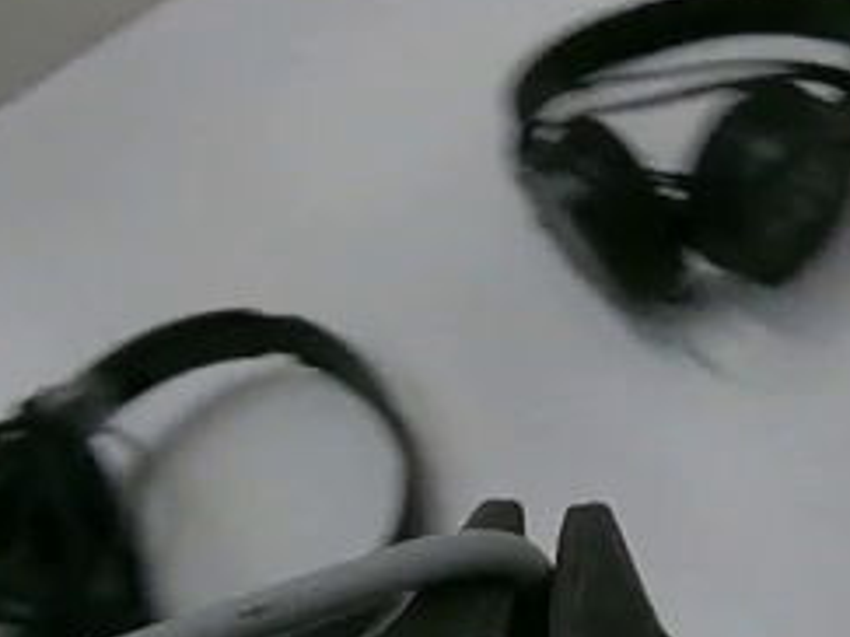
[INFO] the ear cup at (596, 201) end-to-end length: 8.0 centimeters
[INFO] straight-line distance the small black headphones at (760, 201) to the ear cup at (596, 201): 5.6 centimeters
